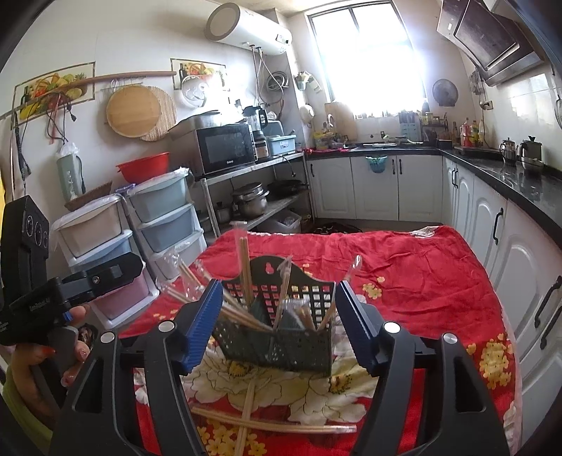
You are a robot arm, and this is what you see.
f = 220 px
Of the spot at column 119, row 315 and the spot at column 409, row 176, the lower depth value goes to the spot at column 119, row 315.
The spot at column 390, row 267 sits 0.425 meters from the camera.
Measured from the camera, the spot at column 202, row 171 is 1.067 meters away.
